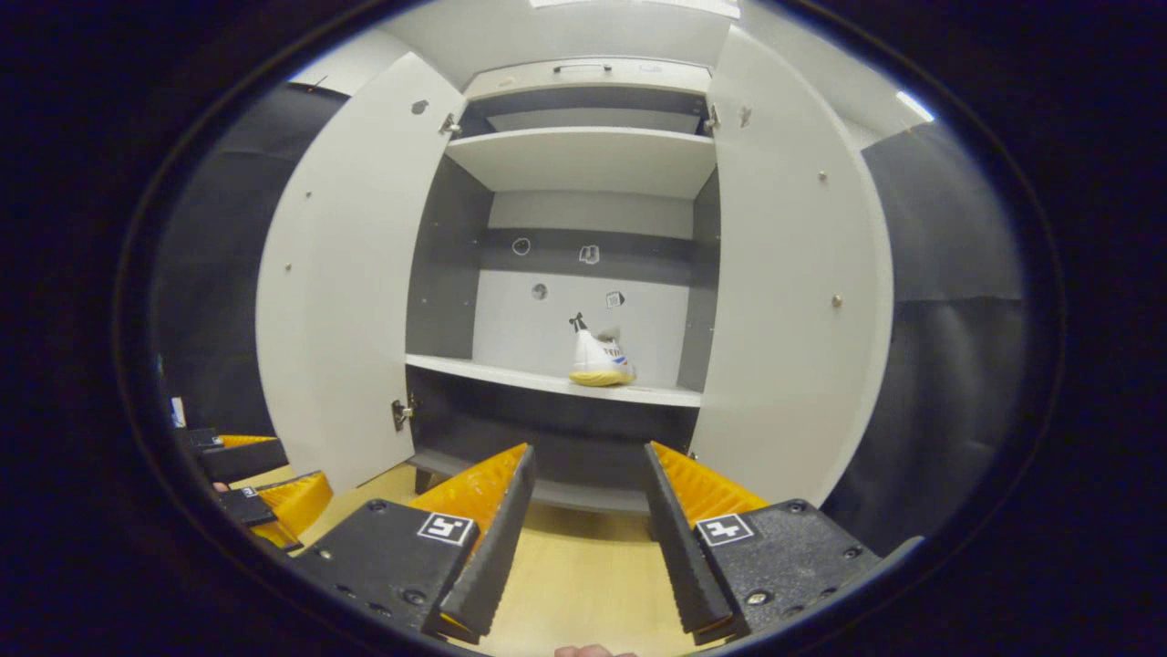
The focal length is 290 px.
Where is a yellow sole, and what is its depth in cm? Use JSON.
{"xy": [609, 377], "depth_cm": 35.5}
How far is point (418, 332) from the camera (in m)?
0.450
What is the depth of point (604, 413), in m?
0.657
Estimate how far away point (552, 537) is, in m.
0.415
